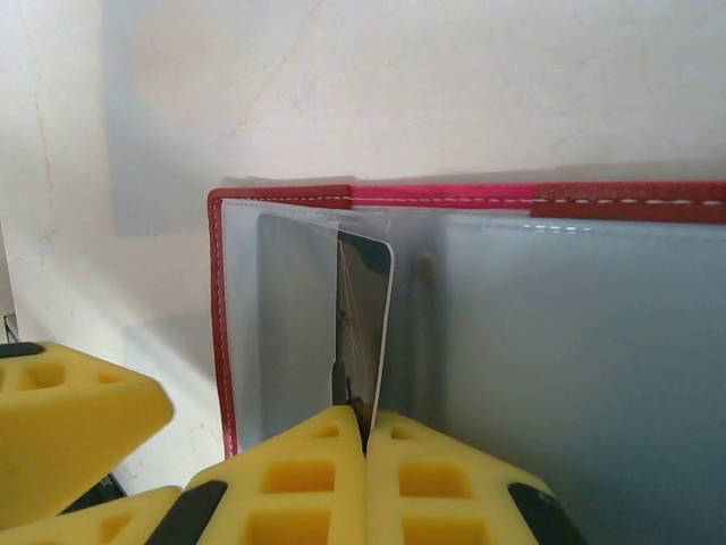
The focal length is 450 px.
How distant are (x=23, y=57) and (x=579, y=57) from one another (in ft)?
1.110

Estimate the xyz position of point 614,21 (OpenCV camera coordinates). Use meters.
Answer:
(0.036, -0.036, 0.063)

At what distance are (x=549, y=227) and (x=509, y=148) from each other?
0.61 inches

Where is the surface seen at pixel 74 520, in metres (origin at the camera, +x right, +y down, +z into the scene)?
(-0.054, 0.047, 0.083)

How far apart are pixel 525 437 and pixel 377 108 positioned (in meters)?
0.071

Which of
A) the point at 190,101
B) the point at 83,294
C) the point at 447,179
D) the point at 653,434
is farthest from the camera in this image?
the point at 83,294

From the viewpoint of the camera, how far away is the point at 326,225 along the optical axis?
10.1 centimetres

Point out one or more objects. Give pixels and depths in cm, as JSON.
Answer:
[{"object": "dark card", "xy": [365, 308], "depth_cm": 8.7}]

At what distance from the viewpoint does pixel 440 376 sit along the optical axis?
0.088 meters

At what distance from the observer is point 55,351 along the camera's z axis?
0.404ft

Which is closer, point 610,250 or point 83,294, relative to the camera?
point 610,250

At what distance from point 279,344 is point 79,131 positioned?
0.184 meters

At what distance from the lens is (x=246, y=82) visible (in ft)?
0.405

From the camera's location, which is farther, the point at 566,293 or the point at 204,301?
the point at 204,301

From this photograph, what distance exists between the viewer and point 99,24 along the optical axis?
18.7 cm

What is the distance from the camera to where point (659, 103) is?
6.1 cm

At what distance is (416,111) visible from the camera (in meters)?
0.087

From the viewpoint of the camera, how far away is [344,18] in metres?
0.096
